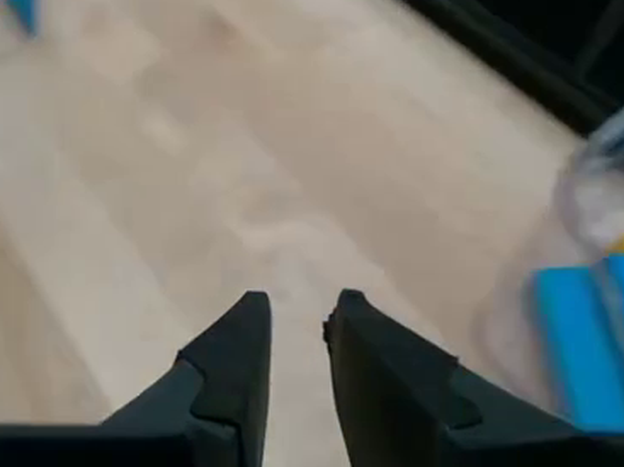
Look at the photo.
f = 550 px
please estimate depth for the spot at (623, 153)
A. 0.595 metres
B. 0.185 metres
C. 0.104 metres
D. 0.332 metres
D.

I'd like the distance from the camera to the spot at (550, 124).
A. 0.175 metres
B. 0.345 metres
B.

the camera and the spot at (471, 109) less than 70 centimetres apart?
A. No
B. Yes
B.

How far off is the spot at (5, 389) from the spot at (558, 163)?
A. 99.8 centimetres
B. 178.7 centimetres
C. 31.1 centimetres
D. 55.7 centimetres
C.

